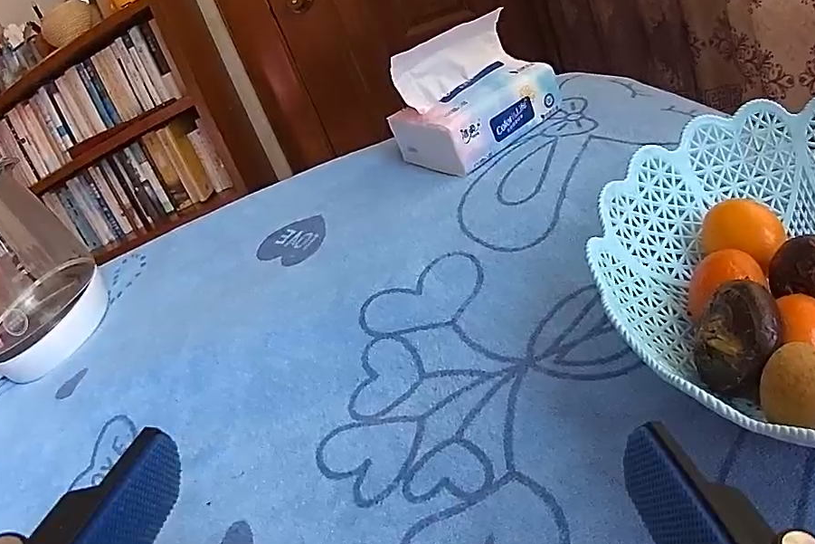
At its longest, the tissue pack seen at 489,112 measures roughly 151 millimetres.
A string stretched from the tissue pack seen at 489,112 to the bookshelf seen at 208,100 would measure 956 millimetres.
By my estimate, the tissue pack seen at 489,112 is 427 millimetres from the camera.
To fit around the tissue pack seen at 489,112, the fingers should spread 65 millimetres.
